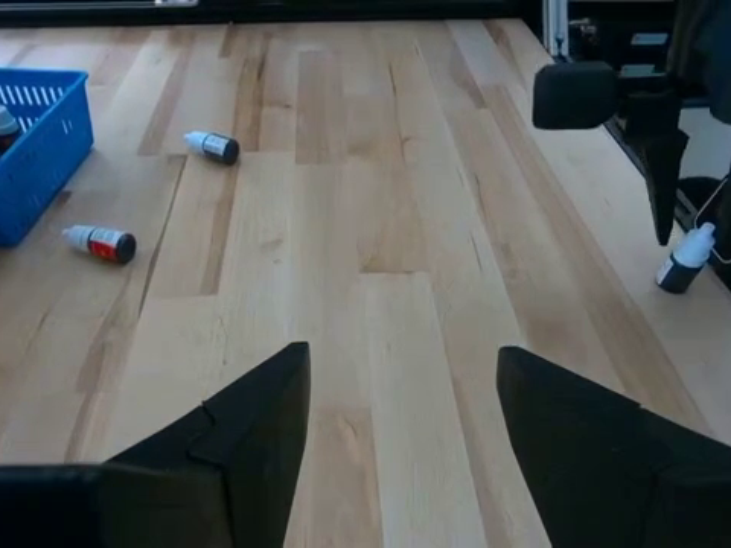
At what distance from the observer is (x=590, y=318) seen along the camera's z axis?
0.953ft

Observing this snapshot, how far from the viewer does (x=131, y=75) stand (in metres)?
0.496

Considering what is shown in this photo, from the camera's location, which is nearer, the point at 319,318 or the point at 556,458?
the point at 556,458

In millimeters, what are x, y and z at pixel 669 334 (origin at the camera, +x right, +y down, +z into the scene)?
(175, 35, 283)

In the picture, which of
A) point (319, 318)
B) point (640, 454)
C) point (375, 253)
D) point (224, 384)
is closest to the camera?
point (640, 454)

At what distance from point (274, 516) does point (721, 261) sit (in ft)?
1.098

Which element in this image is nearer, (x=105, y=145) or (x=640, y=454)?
(x=640, y=454)

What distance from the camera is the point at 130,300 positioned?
29.4cm

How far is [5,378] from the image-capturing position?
257mm

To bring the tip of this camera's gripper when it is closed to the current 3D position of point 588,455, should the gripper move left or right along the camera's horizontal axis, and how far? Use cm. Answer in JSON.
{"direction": "right", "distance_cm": 2.4}

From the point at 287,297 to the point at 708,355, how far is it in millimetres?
242

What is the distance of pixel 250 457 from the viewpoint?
67mm

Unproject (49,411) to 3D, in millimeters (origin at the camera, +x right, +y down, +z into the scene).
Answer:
(-160, 70, 244)

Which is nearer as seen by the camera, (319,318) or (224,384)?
(224,384)

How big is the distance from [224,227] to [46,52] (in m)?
0.378

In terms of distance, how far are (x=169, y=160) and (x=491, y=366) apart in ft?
0.971

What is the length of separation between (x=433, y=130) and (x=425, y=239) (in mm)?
142

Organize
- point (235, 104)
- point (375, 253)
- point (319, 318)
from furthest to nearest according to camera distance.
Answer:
1. point (235, 104)
2. point (375, 253)
3. point (319, 318)

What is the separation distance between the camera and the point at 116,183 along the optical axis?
1.227ft

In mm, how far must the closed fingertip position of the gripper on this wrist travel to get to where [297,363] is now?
27

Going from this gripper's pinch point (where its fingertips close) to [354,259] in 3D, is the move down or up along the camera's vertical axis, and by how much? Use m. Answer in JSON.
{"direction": "up", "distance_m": 0.029}

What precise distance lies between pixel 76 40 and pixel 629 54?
0.678 metres

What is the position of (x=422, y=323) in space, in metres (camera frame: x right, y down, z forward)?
(0.033, 0.029, 0.286)

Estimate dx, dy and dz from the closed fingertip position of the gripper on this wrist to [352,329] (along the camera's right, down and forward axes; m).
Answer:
(-0.017, 0.012, 0.173)

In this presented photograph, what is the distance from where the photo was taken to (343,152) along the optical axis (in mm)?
406

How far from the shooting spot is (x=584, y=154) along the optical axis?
40.8cm

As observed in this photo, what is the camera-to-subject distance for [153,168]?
0.387 m
